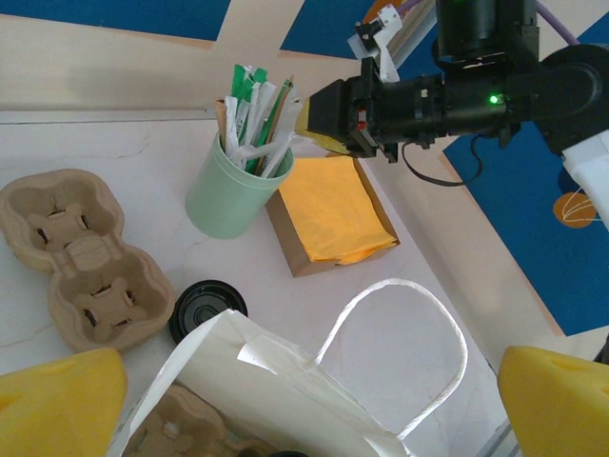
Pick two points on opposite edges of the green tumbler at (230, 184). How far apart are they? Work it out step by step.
Real size: about 9.7 cm
Opposite edges: (200, 170), (267, 201)
Size in pixels = sqrt((267 - 200)^2 + (201 - 170)^2) = 74 px
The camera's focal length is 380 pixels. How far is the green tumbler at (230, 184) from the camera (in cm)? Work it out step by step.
Depth = focal length * real size / size in pixels = 380 * 9.7 / 74 = 49.8 cm
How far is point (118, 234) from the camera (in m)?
0.412
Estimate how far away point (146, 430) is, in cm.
39.0
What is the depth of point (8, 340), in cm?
38.2
